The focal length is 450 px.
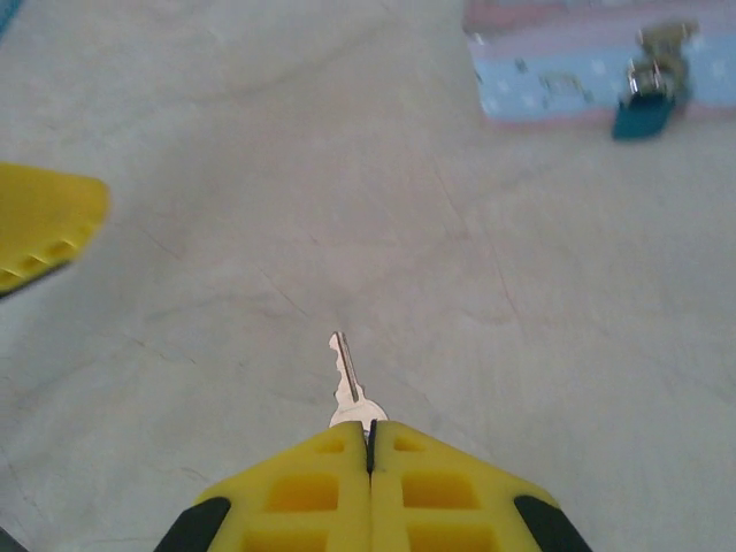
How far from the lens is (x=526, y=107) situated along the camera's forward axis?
0.254 meters

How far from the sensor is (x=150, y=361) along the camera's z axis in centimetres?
31.6

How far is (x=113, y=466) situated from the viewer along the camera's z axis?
0.299m

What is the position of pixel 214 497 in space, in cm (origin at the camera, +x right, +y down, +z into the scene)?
(-2.1, 3.2, 6.5)

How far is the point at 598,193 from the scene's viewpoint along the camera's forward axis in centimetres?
24.5

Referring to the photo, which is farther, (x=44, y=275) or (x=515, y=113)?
(x=515, y=113)

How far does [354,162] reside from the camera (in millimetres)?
308

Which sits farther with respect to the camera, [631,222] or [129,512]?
[129,512]

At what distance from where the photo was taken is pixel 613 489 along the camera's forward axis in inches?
7.94

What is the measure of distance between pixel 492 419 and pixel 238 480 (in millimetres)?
185

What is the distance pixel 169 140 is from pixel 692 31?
0.360m

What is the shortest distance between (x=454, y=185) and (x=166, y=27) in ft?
1.156

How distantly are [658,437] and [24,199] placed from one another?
0.289 meters

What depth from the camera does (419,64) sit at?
0.315 meters

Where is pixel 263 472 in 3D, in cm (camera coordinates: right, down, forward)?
(-1.6, 3.1, 7.1)

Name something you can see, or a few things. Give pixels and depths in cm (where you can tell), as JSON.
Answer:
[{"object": "key", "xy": [351, 392]}, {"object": "padlock", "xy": [644, 109], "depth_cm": 22.5}]

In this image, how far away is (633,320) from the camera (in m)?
0.220

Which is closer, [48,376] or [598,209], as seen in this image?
[598,209]
